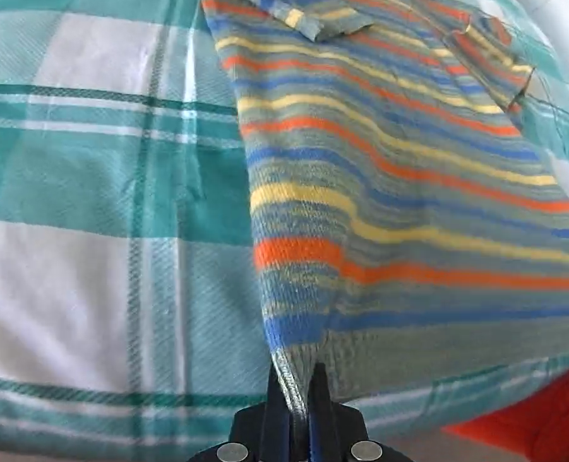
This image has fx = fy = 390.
Query: Guess how far the point at <251, 383> is from the lens. Tell me briefly.
Result: 17.0 centimetres, roughly.
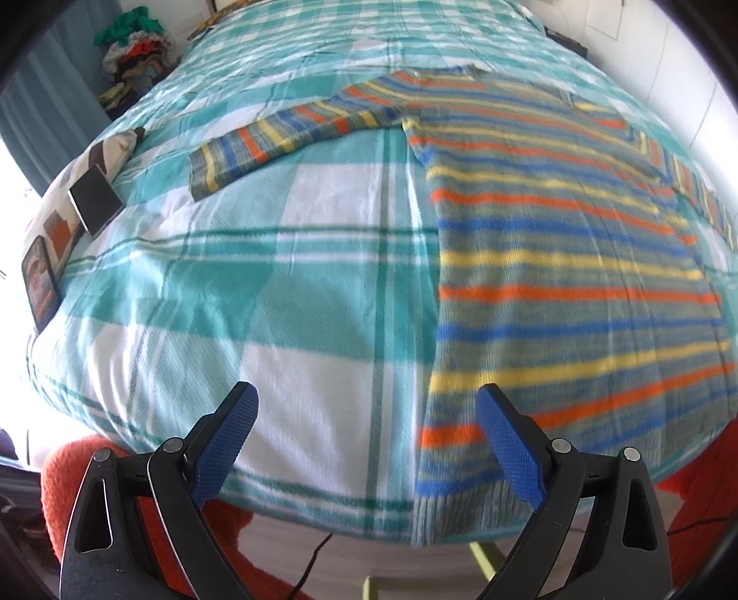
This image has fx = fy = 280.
Query: Guess how far the point at <210, 330> is from the lens. Tell me briefly.
Result: 15.9 centimetres, roughly.
